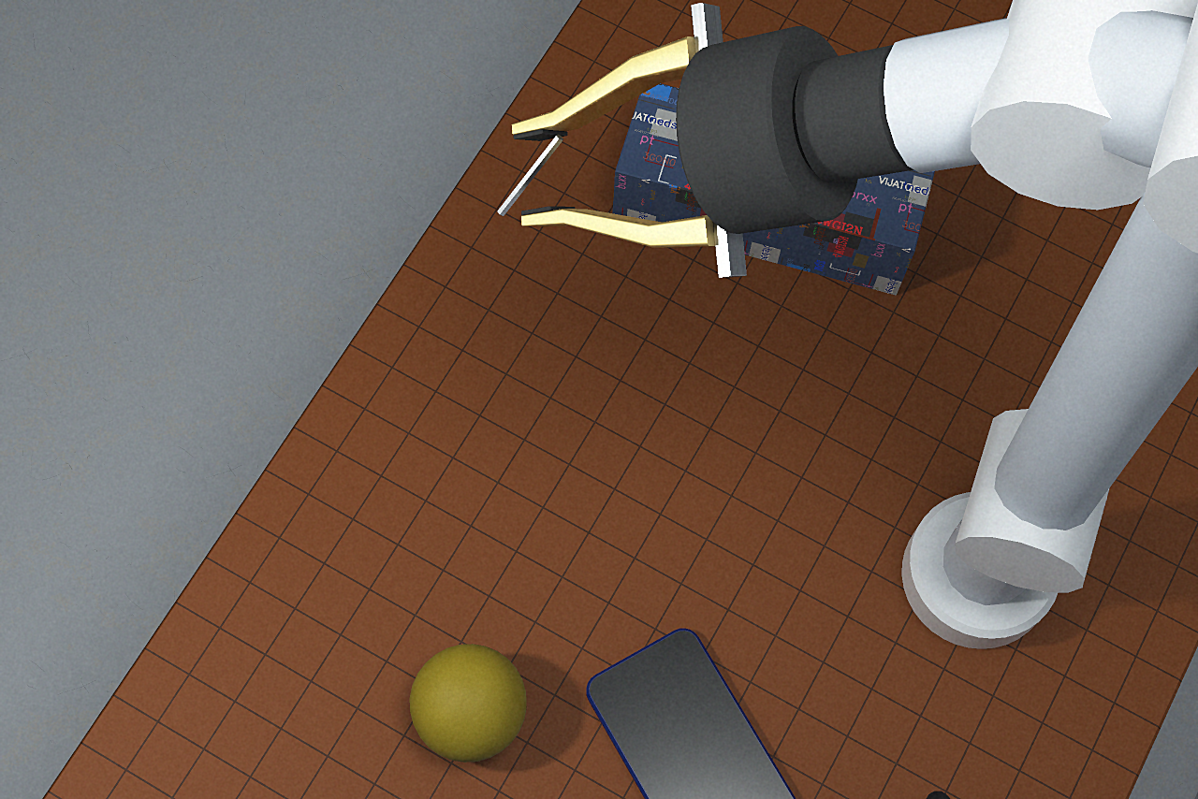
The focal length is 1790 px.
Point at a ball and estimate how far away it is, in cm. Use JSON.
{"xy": [468, 703], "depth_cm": 98.6}
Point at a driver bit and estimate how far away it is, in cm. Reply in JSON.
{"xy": [530, 175], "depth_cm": 80.6}
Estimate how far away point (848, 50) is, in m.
1.217
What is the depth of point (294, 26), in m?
1.920
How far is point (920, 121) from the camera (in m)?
0.673
